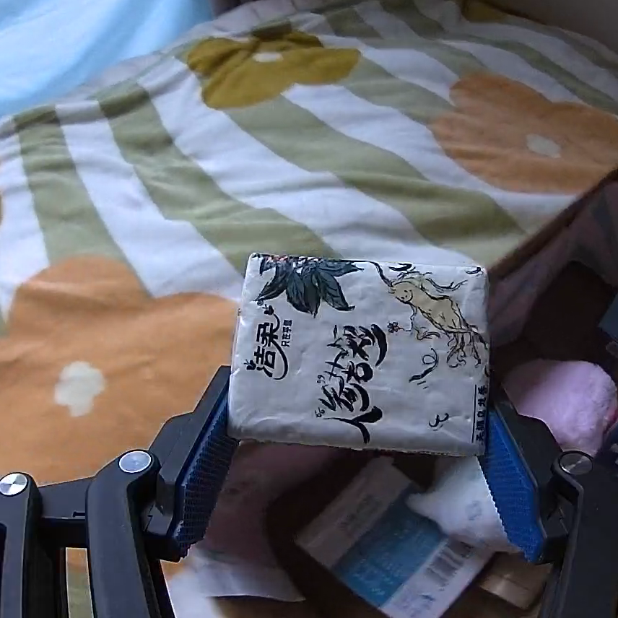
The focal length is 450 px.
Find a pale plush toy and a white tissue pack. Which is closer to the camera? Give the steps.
Pale plush toy: pixel (571, 397), depth ≈ 20.3 cm
White tissue pack: pixel (346, 351), depth ≈ 10.1 cm
Depths: 10.1 < 20.3
Answer: white tissue pack
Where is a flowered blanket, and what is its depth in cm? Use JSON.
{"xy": [29, 299], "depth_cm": 32.0}
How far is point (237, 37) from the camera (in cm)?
66.7
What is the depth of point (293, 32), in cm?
69.0
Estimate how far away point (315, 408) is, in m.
0.097
